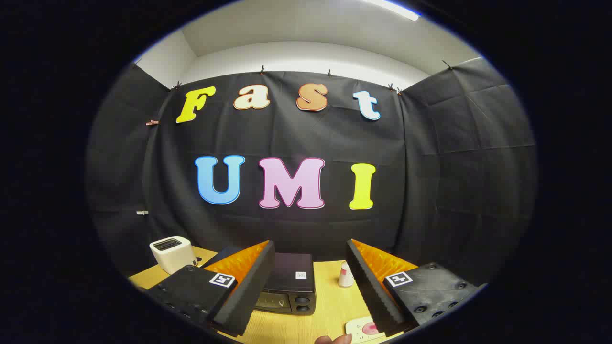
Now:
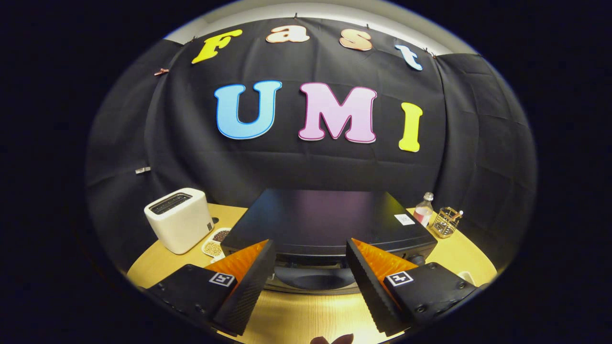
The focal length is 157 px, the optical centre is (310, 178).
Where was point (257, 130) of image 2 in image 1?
[228, 199]
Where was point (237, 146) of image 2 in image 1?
[214, 208]
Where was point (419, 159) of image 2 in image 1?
[374, 213]
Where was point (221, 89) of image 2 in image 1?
[199, 158]
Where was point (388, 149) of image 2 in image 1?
[339, 211]
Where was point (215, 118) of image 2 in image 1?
[197, 184]
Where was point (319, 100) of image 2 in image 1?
[273, 174]
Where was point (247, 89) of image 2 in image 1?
[219, 161]
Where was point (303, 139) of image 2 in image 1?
[263, 208]
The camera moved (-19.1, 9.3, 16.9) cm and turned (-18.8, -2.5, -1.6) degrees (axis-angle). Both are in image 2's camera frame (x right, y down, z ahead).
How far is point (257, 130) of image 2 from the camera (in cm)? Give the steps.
Match in image 1: (228, 199)
Lens distortion: too large to triangulate
Depth by eye ≈ 63.0 cm
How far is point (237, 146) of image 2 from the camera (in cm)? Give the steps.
Match in image 1: (214, 208)
Lens distortion: too large to triangulate
Depth by eye ≈ 64.4 cm
